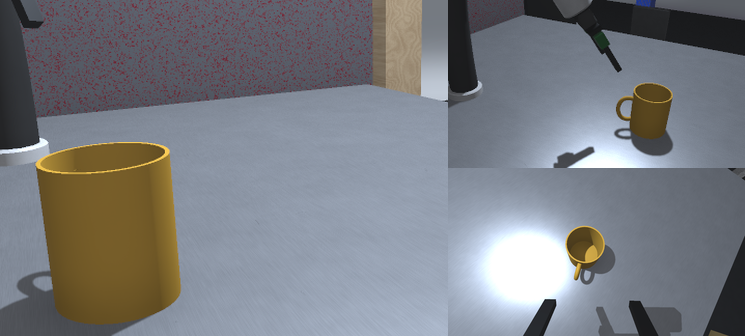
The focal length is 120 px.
Question: Estimate how far the mug @ (584, 247) lies from point (686, 270) in the physical scene.
Answer: 13.3 in

Question: Check: the mug @ (584, 247) nearer than 20 in to camera? Answer yes or no.
Answer: yes

Question: What is the depth value of point (685, 269)?
Answer: 15.7 in

Question: I'd like to know the distance between point (726, 231) and point (629, 179).
Answer: 16.4 in

Question: Point (686, 270) or point (726, 231): which one is farther away from the camera?
Answer: point (726, 231)

Question: I'm wondering how far point (685, 269) is from point (571, 200).
Answer: 17.2 in

Question: Of point (744, 303) and point (571, 200), is the latter farther from the camera? Answer yes or no.
Answer: no

Question: How far is point (466, 187) from me, looking through this camera?
Answer: 14.6 in

